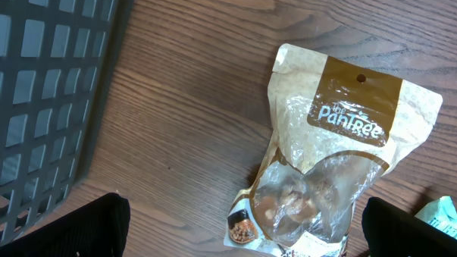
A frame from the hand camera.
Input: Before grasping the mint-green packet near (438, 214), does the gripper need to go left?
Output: no
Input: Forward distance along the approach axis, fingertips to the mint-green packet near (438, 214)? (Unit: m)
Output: 0.094m
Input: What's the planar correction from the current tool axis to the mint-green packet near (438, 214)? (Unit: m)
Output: 0.180m right / 0.104m down
